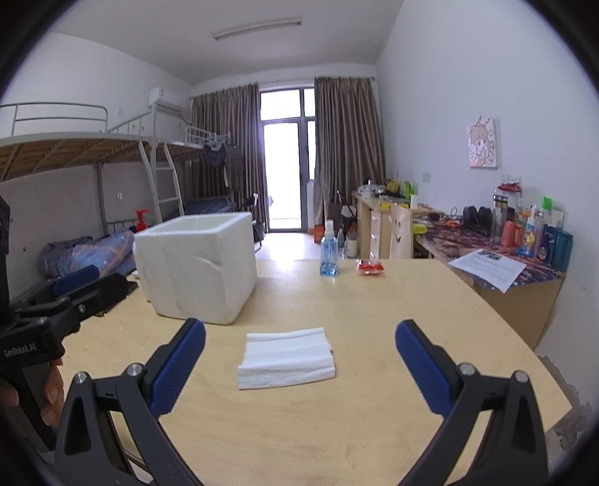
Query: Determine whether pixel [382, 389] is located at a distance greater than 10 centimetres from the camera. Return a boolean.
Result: True
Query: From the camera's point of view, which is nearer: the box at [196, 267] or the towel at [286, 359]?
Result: The towel.
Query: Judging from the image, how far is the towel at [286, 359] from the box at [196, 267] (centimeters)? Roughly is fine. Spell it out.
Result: Nineteen centimetres.
